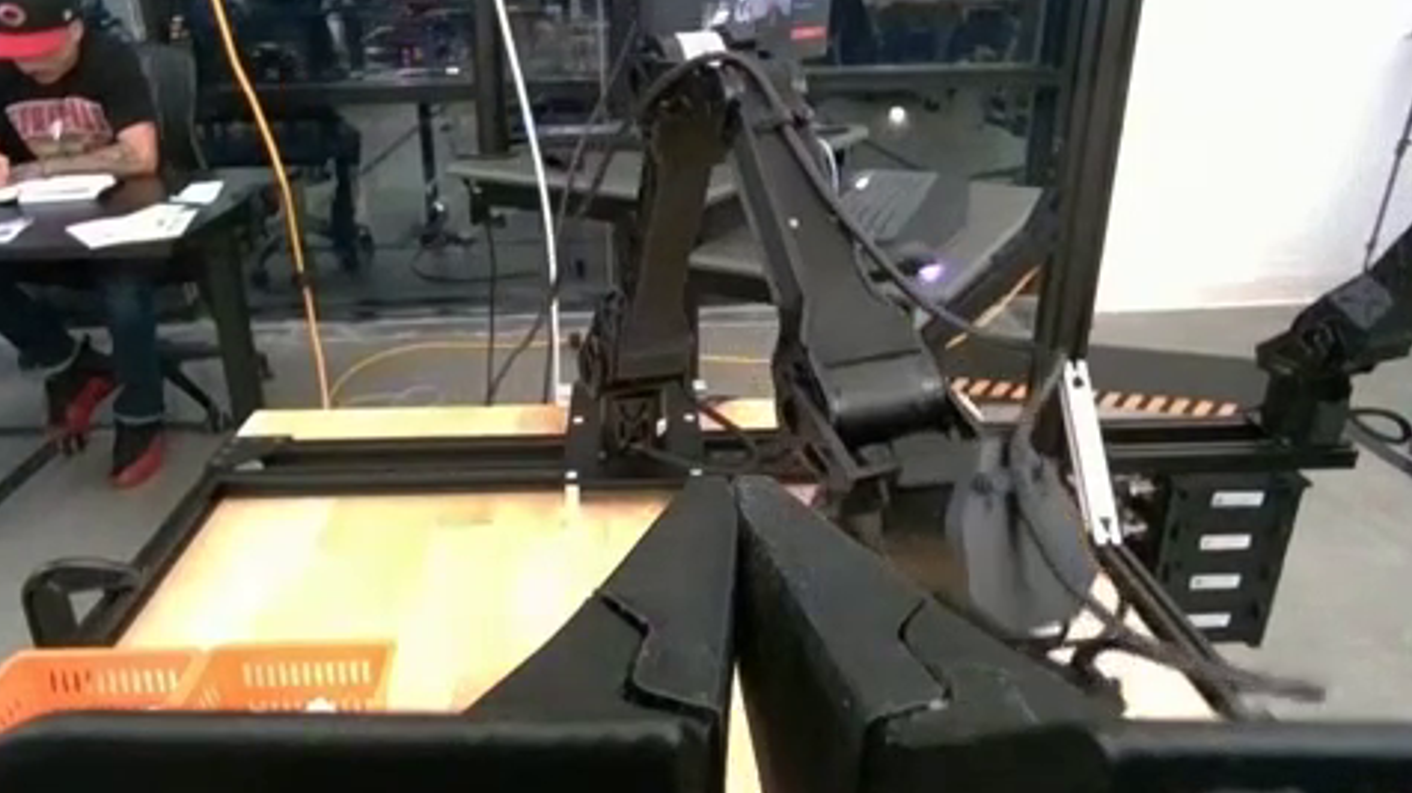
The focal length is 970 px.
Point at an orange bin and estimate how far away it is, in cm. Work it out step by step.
Location: (251, 678)
Endpoints: (194, 677), (387, 677)
Apparent size = 387 − 194 = 193 px
Actual size ≈ 11.1 cm
Depth = focal length × actual size ÷ apparent size = 970 × 11.1 ÷ 193 = 55.8 cm
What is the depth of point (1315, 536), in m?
2.09
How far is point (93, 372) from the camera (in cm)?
267.4
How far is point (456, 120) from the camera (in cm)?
334.6
